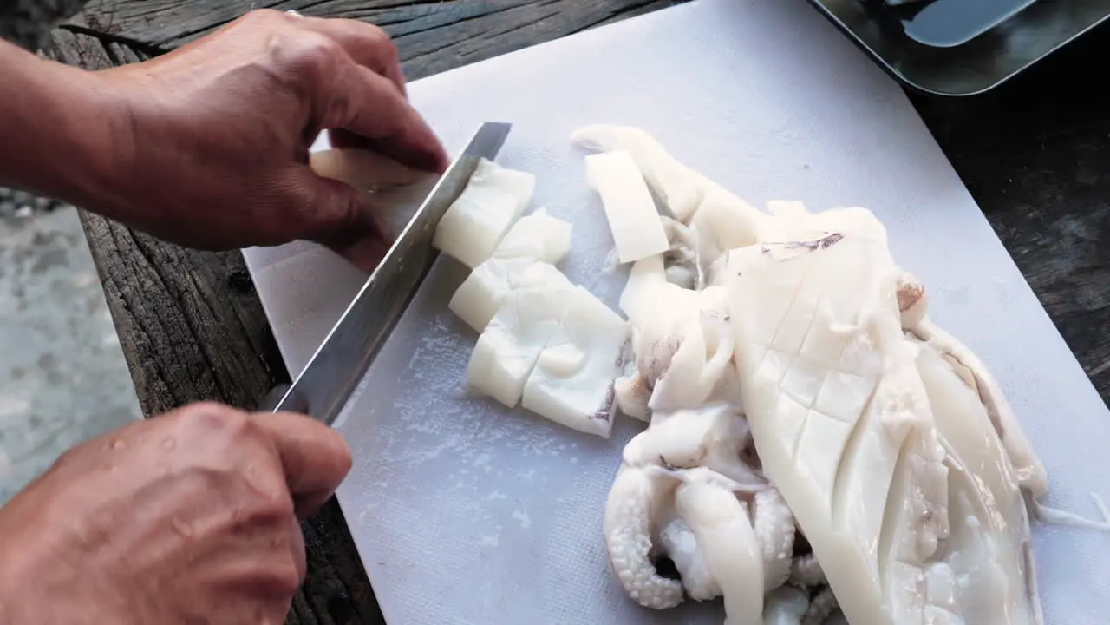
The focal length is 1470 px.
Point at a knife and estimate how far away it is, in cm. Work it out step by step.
Pixel: (381, 296)
Edge pixels: (303, 411), (499, 122)
Apparent span = sqrt((499 - 303)^2 + (411 - 122)^2) = 349 px
True span: about 13.9 cm
Depth = focal length * true span / apparent span = 1470 * 13.9 / 349 = 58.5 cm
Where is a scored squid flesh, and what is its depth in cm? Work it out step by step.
Pixel: (879, 439)
Edge pixels: (773, 246), (976, 620)
Apparent span = sqrt((976 - 773)^2 + (620 - 246)^2) = 426 px
True span: about 15.7 cm
Depth = focal length * true span / apparent span = 1470 * 15.7 / 426 = 54.2 cm
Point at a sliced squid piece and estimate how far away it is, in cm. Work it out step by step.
Pixel: (579, 367)
Edge pixels: (566, 426), (595, 297)
Apparent span = sqrt((595 - 566)^2 + (426 - 297)^2) = 132 px
True span: about 5.3 cm
Depth = focal length * true span / apparent span = 1470 * 5.3 / 132 = 59.0 cm
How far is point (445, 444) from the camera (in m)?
0.584
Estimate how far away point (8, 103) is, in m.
0.509
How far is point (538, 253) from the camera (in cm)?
61.2
